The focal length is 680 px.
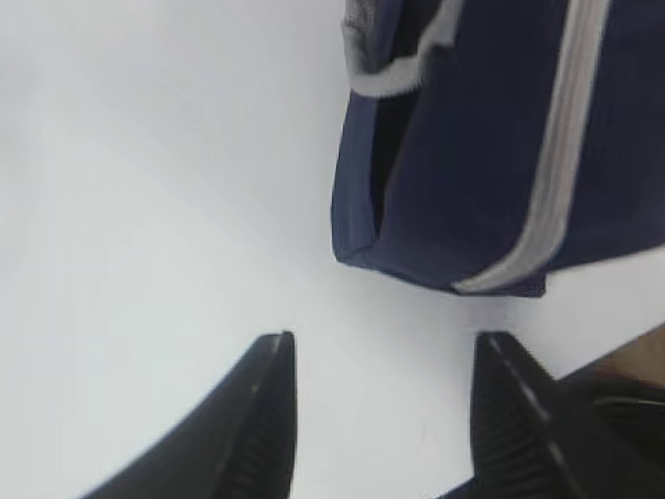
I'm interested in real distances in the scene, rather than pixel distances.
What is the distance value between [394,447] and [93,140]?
28.1 cm

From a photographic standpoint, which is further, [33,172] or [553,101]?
[33,172]

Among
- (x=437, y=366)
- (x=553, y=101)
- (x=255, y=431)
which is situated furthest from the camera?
(x=437, y=366)

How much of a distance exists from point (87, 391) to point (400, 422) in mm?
194

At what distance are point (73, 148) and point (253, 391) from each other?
1.344 ft

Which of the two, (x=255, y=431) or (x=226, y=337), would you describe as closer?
(x=255, y=431)

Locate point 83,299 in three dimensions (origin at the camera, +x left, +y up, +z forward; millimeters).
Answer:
(157, -31, 447)

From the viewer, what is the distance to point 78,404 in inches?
17.23

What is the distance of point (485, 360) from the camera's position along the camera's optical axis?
10.9 cm

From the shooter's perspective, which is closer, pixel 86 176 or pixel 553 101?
pixel 553 101

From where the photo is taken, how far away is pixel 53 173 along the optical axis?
1.508 feet

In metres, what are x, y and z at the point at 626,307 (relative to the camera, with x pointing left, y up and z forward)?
(-0.197, -0.039, 0.451)

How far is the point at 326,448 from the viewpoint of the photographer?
0.435m

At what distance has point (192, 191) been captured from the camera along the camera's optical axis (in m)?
0.459

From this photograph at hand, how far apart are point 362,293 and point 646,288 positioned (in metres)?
0.192

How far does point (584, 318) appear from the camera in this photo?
449mm

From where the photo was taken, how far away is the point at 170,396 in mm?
439

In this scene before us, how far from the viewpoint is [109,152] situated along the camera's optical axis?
1.516 feet

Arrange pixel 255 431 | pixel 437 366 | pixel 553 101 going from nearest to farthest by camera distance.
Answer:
pixel 255 431
pixel 553 101
pixel 437 366

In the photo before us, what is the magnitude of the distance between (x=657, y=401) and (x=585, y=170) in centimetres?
93.5

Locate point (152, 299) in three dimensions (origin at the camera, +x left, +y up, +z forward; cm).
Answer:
(11.5, -3.1, 44.8)

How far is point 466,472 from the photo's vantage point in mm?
435

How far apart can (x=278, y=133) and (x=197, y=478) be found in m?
0.404
